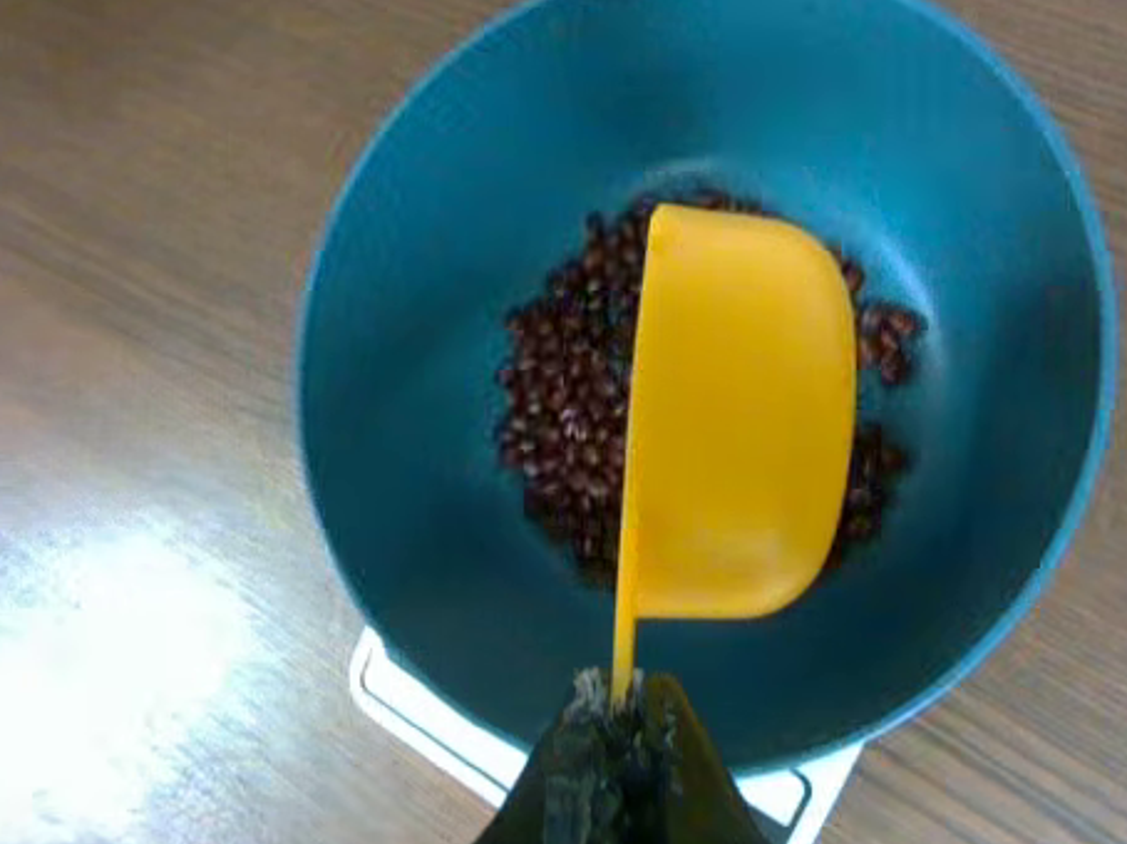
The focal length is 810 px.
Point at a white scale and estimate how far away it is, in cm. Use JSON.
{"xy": [795, 793], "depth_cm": 21.8}
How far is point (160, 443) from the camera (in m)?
0.326
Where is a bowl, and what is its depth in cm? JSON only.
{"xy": [788, 85], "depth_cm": 19.0}
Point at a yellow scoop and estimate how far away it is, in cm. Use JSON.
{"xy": [745, 366], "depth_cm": 9.9}
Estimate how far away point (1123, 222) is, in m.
0.234
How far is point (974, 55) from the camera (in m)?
0.149
